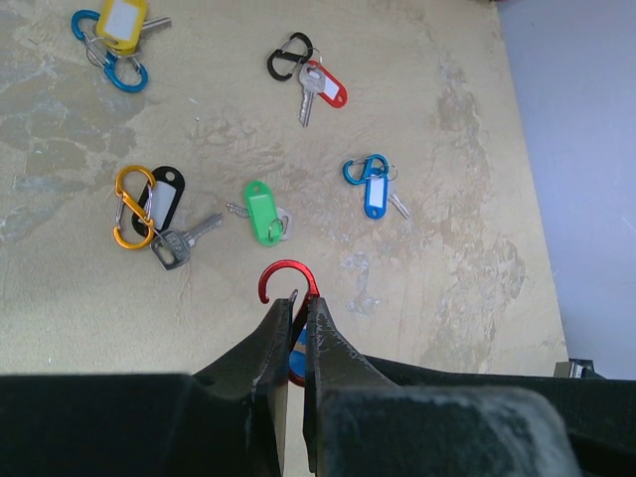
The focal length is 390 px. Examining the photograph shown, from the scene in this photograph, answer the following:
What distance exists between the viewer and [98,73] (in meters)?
0.231

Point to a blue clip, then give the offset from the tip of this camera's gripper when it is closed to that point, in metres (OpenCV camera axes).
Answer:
[128,85], offset (-0.111, -0.120, 0.086)

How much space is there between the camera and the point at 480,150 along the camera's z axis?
46.5cm

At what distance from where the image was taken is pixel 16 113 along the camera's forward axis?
0.678 feet

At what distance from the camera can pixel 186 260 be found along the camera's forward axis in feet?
0.832

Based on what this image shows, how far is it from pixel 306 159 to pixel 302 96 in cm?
5.2

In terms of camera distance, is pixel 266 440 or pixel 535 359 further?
pixel 535 359

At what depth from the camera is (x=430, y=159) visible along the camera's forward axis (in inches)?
16.09

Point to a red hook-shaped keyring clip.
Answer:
[288, 276]

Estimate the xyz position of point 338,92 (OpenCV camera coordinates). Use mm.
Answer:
(13, -130, 337)

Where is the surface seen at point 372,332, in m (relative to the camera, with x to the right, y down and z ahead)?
(0.044, 0.081, 0.345)

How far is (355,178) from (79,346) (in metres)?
0.240

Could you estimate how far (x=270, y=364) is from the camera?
84mm

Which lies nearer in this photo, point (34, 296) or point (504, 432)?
point (504, 432)

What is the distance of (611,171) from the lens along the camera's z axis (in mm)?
487

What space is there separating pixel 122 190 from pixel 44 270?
61mm

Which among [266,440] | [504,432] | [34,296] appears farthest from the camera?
[34,296]

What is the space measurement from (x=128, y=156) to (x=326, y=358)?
0.209m

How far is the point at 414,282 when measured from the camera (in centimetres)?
38.1
